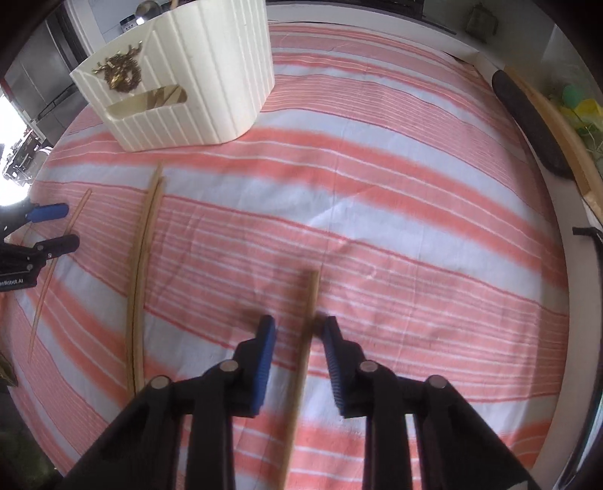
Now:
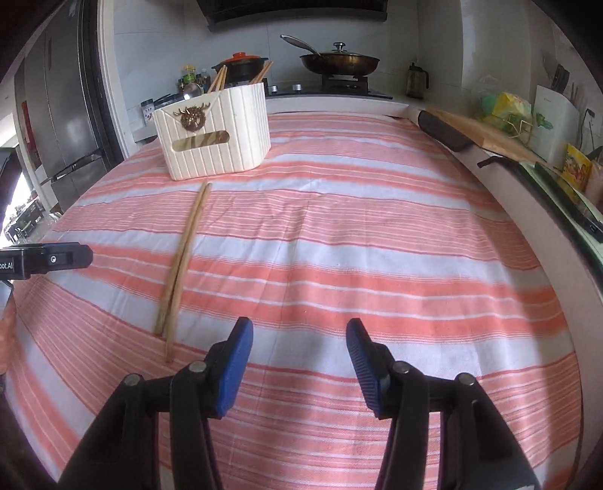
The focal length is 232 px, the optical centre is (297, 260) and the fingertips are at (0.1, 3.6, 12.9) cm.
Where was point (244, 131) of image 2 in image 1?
[211, 81]
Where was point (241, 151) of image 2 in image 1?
[211, 115]
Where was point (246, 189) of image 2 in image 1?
[217, 201]
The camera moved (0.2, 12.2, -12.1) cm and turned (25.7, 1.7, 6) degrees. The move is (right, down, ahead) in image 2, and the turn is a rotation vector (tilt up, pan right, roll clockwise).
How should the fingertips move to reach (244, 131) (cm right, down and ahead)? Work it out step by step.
Match in image 1: (211, 81)
Lens distortion: large, but it mostly cancels out here
Corrected for the turn = (211, 81) rotated by (-25.7, -1.7, -6) degrees = (210, 218)
Shift in y = 218 - 131 = 87 px
Pixels from centre = 218 - 260 = -42 px
Depth = (focal length · move down - pixels from centre · move ahead) / shift = (232 · 12.2 - (-42) · (-12.1)) / 87 = (2830.4 - 508.2) / 87 = 2322.2 / 87 = 26.7 cm
Right of the camera ≈ -7.1 cm
Down from the camera ≈ -17.0 cm
From the fingertips = (right, down, depth) - fingertips = (-7.1, -17.0, 26.7) - (0.1, 3.6, 12.9) = (-7.2, -20.6, 13.8) cm
Between the fingers? no
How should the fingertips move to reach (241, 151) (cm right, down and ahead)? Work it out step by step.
Match in image 1: (211, 115)
Lens distortion: large, but it mostly cancels out here
Corrected for the turn = (211, 115) rotated by (-25.7, -1.7, -6) degrees = (208, 242)
Shift in y = 242 - 151 = 91 px
Pixels from centre = 242 - 260 = -18 px
Depth = (focal length · move down - pixels from centre · move ahead) / shift = (232 · 12.2 - (-18) · (-12.1)) / 91 = (2830.4 - 217.8) / 91 = 2612.6 / 91 = 28.7 cm
Right of the camera ≈ -7.7 cm
Down from the camera ≈ -14.9 cm
From the fingertips = (right, down, depth) - fingertips = (-7.7, -14.9, 28.7) - (0.1, 3.6, 12.9) = (-7.8, -18.5, 15.8) cm
Between the fingers? no
